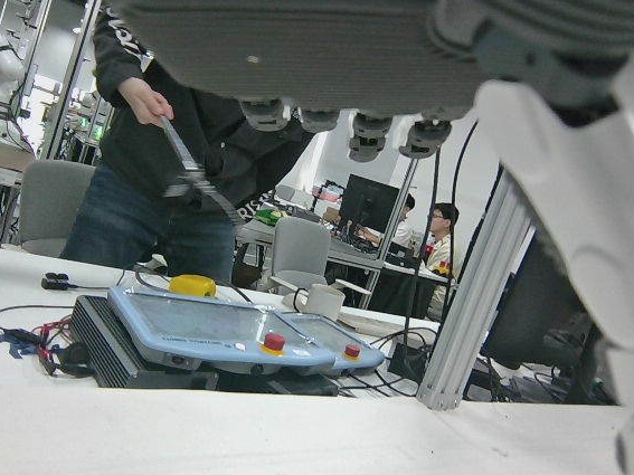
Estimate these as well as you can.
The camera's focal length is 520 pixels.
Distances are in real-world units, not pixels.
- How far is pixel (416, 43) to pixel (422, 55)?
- ~0.4 centimetres
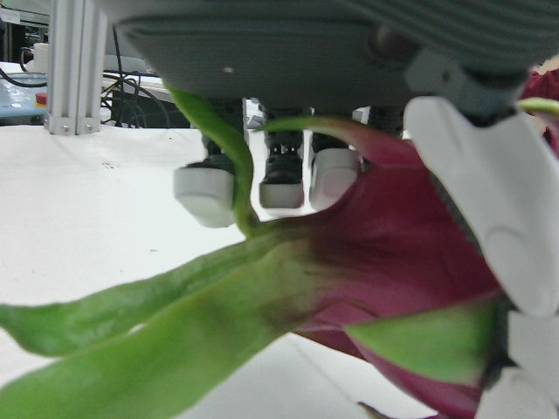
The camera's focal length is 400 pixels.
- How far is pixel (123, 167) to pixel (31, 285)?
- ~24.6 centimetres
